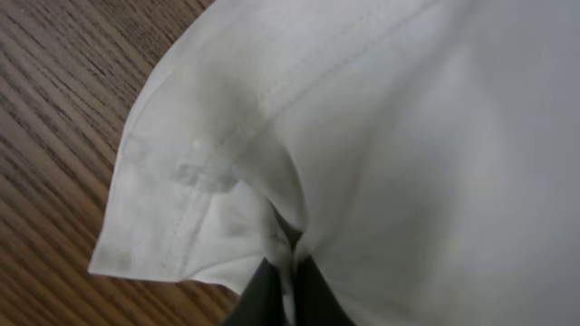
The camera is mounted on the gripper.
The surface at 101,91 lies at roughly 7.8 centimetres from the camera.
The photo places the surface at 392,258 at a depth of 9.3 centimetres.
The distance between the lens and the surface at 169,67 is 7.5 centimetres.
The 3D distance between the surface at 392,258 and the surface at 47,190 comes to 10.9 centimetres.
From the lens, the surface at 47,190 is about 8.9 centimetres away.
